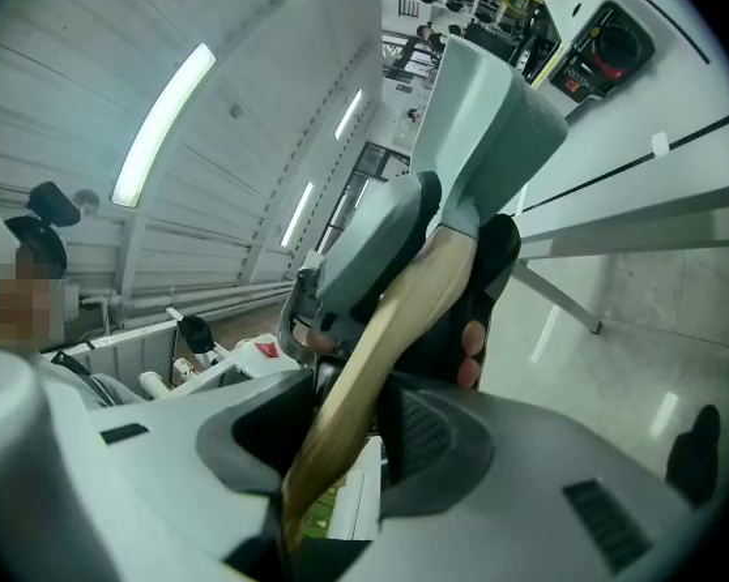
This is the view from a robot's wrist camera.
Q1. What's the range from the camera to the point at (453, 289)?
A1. I'd estimate 0.09 metres.

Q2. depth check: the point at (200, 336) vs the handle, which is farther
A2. That would be the point at (200, 336).

